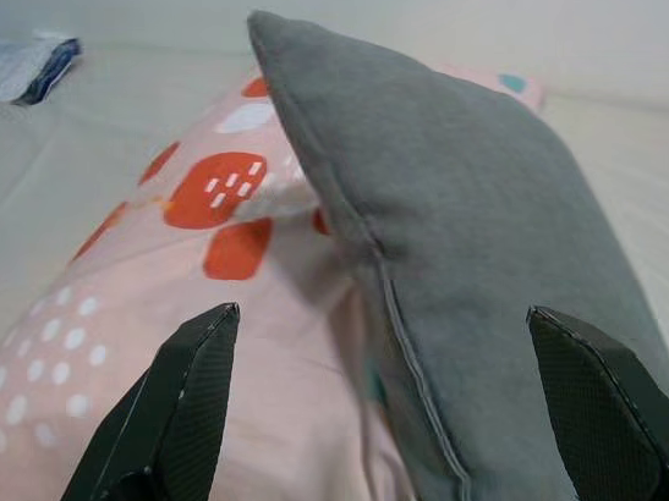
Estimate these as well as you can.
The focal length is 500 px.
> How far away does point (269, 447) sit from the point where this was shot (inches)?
Its depth is about 10.6 in.
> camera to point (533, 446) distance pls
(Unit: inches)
Maybe 8.2 in.
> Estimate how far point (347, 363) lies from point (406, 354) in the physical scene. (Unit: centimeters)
Best guess: 8.1 cm.
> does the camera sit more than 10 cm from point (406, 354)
yes
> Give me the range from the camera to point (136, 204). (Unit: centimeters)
About 39.2 cm.
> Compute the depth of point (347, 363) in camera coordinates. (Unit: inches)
About 11.5 in from the camera.
